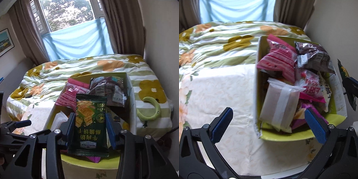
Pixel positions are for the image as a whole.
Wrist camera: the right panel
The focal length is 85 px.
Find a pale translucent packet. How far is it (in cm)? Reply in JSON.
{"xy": [280, 106], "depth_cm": 15.7}
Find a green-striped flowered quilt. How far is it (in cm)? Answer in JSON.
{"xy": [214, 45], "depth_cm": 63.8}
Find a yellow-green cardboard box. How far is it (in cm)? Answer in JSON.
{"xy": [255, 88], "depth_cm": 17.2}
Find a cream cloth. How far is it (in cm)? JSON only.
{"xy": [217, 96], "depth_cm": 26.9}
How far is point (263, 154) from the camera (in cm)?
19.9
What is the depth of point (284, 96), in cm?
15.6
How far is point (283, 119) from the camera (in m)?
0.156
